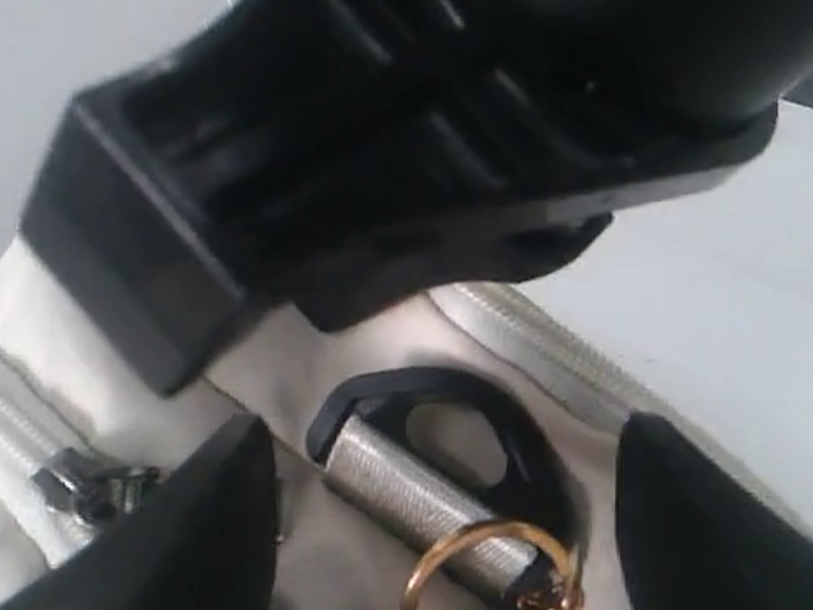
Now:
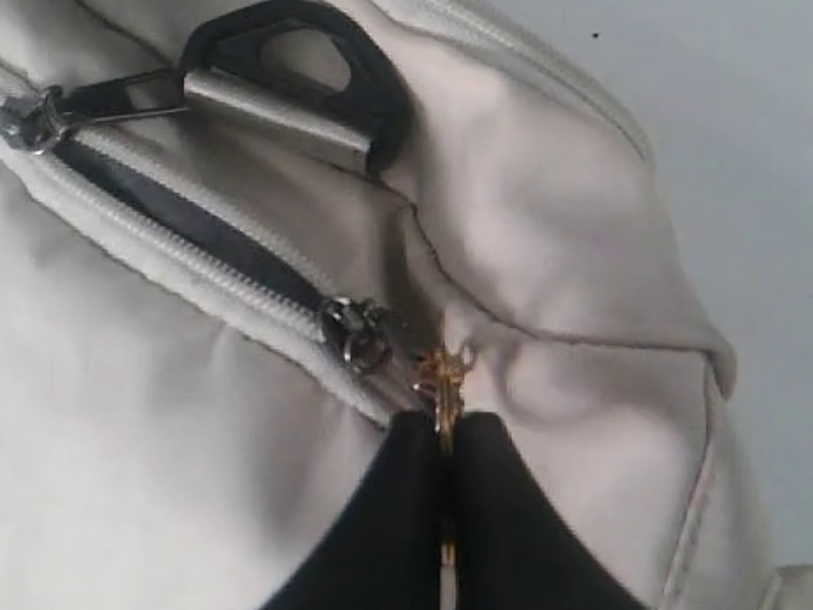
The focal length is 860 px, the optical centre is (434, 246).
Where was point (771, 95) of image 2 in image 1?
out of view
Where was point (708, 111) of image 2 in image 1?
hidden
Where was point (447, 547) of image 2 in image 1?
on the gripper
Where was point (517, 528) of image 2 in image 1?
on the gripper
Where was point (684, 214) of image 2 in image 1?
out of view
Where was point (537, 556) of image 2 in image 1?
on the gripper
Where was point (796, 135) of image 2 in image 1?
out of view
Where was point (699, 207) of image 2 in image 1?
out of view
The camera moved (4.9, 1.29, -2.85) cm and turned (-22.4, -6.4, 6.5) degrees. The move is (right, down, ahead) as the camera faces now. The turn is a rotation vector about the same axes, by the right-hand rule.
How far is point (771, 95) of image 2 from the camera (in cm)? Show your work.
Match in image 1: out of view, so can't triangulate
Estimated depth: about 35.0 cm
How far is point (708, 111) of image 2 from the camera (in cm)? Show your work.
Match in image 1: hidden, so can't triangulate
Estimated depth: about 35.5 cm
